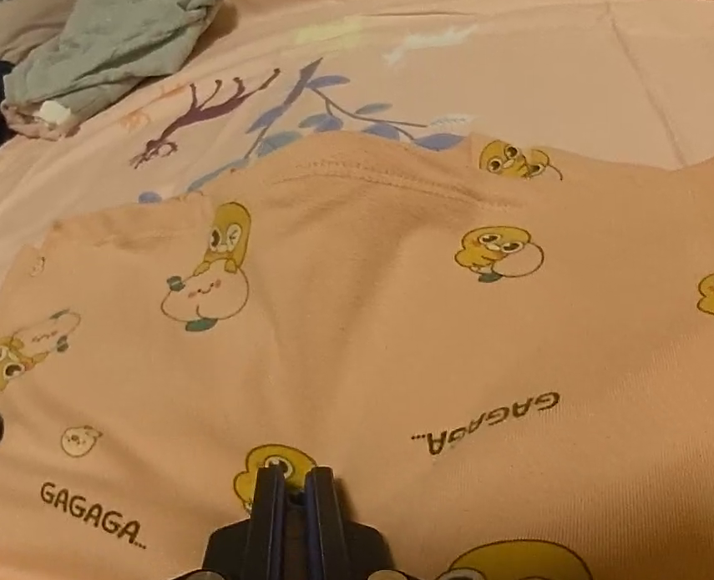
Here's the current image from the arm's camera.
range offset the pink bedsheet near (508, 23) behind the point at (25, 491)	19 cm
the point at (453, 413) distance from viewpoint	11 cm
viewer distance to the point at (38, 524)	11 cm
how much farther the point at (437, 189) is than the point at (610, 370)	7 cm
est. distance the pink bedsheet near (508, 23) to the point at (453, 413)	30 cm
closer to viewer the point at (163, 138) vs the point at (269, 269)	the point at (269, 269)
